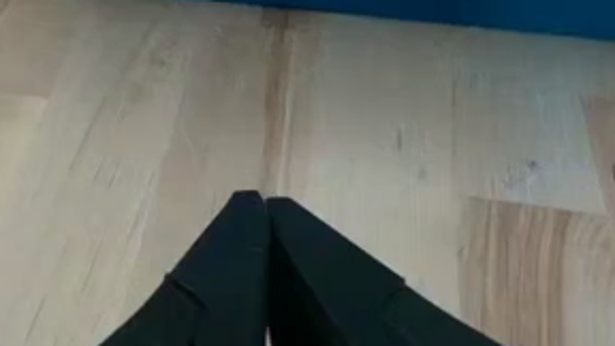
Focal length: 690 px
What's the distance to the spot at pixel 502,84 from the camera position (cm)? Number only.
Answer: 24.8
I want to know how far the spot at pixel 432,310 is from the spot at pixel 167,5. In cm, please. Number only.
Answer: 21.0
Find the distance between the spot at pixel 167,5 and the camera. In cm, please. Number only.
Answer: 25.7
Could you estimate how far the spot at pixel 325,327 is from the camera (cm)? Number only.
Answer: 7.2
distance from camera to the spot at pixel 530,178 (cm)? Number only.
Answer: 22.4
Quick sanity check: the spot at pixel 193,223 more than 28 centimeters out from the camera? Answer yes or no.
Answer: No.
